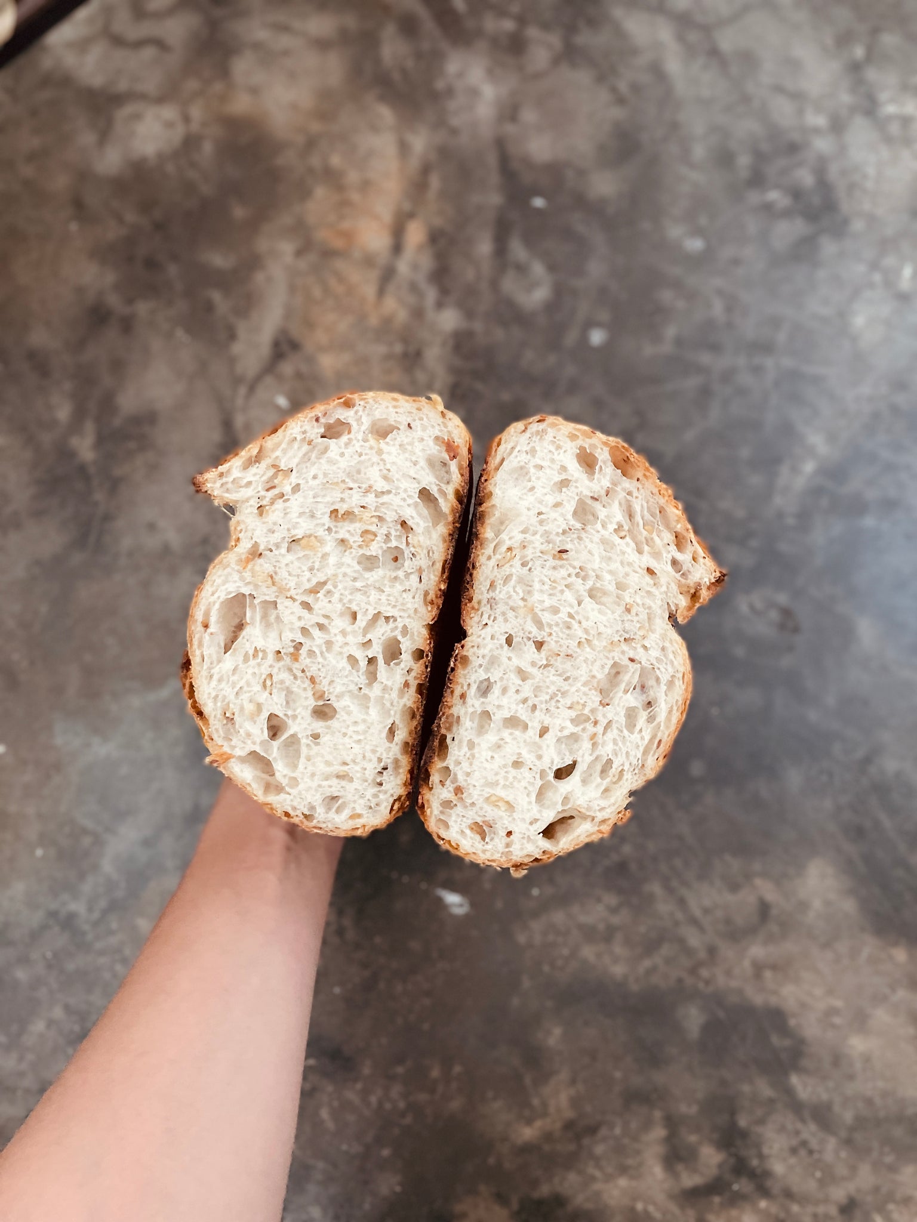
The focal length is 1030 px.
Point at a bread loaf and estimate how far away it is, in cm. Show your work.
Location: (562, 647)
Edge pixels: (517, 870), (605, 438)
Size in pixels = √((605 - 517)² + (870 - 438)²) = 441 px
Real size ≈ 14.8 cm
Depth = focal length × real size / size in pixels = 1030 × 14.8 / 441 = 34.6 cm
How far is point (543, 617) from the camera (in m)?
0.335
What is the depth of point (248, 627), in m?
0.345
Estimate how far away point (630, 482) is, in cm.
35.5
